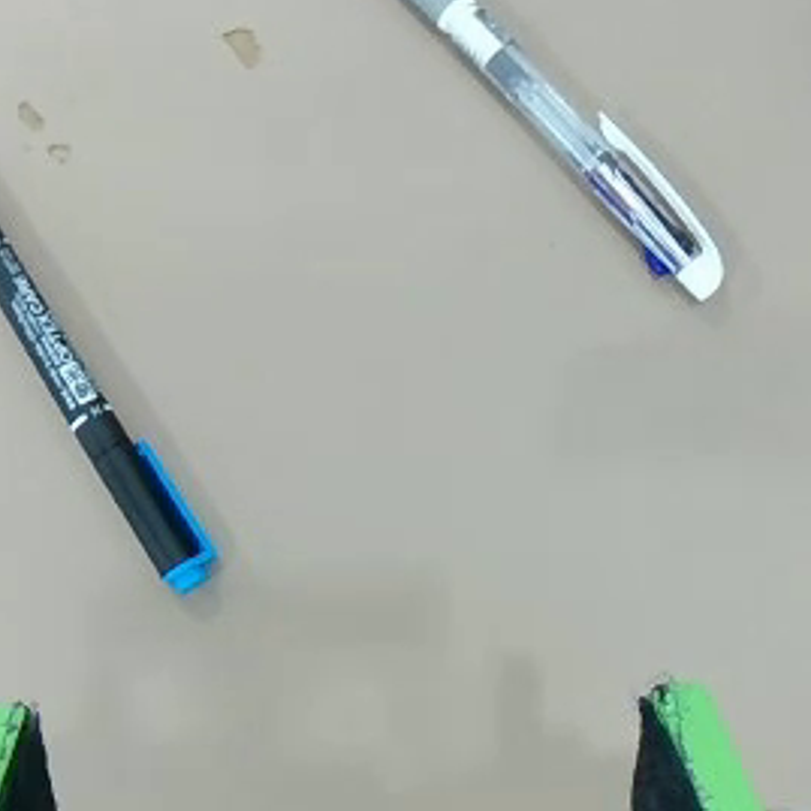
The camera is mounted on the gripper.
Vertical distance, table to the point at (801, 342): 0.0 inches
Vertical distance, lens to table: 9.8 inches
